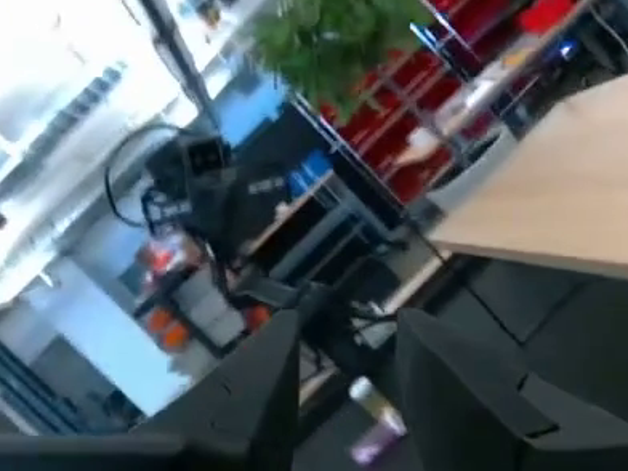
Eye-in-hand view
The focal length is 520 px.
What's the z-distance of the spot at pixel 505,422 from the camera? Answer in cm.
About 6.1 cm

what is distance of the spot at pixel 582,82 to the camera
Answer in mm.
About 4251 mm

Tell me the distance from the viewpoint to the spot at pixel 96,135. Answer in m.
About 4.156 m

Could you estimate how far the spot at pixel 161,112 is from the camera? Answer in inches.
About 169.4 in

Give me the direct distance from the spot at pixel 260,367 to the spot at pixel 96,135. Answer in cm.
About 452.3 cm

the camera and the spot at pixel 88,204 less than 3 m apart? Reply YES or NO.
NO

